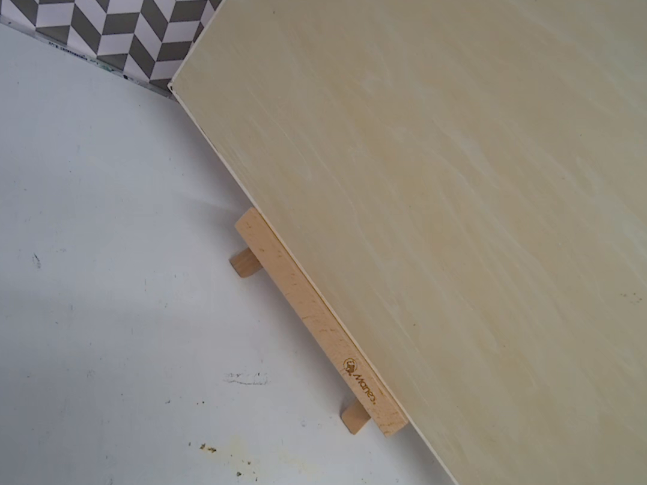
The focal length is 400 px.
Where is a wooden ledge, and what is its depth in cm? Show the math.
Position in the image: (315, 318)
Opposite edges: (236, 223), (387, 436)
Apparent size = sqrt((387 - 236)^2 + (436 - 223)^2) = 261 px
Actual size ≈ 20.4 cm
Distance = focal length * actual size / apparent size = 400 * 20.4 / 261 = 31.3 cm
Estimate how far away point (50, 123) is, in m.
0.337
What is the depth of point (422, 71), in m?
0.248
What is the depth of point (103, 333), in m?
0.263
